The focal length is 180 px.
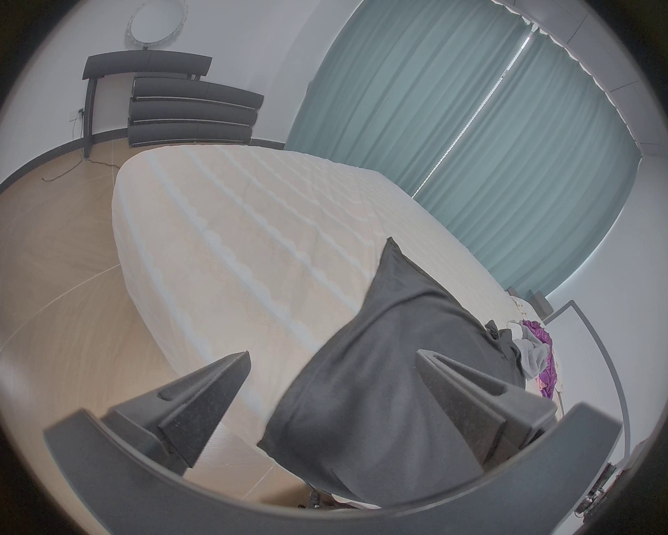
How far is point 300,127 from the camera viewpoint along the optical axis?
5.847ft

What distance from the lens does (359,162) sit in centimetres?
164.5

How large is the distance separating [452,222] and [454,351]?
1.557 m

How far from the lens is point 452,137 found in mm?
1124

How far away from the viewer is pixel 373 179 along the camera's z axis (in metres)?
0.885

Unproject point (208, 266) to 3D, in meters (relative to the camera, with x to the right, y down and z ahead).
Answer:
(-0.128, -0.001, 0.161)

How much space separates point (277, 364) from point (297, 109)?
2.453 metres

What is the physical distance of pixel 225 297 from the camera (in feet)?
0.499

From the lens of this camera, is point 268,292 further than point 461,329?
No

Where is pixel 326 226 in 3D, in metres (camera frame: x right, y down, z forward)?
(-0.013, -0.073, 0.318)

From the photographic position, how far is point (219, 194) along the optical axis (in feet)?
0.762

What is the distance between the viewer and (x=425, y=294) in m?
0.323

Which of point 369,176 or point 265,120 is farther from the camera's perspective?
point 265,120

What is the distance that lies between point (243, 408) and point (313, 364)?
0.233 ft

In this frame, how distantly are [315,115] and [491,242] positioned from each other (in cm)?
220.8

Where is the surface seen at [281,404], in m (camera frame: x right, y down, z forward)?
(-0.041, 0.107, 0.117)

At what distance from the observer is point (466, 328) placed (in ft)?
1.075

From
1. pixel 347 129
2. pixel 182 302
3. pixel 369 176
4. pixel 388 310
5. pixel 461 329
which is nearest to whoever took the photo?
pixel 182 302

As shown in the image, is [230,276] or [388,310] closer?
[230,276]

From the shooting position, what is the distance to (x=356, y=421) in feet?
0.413

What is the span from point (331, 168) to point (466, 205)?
1.346 meters

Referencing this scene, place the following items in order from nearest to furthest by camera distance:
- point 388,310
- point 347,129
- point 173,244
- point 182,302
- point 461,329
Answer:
point 182,302, point 173,244, point 388,310, point 461,329, point 347,129

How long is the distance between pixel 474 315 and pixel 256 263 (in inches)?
21.01
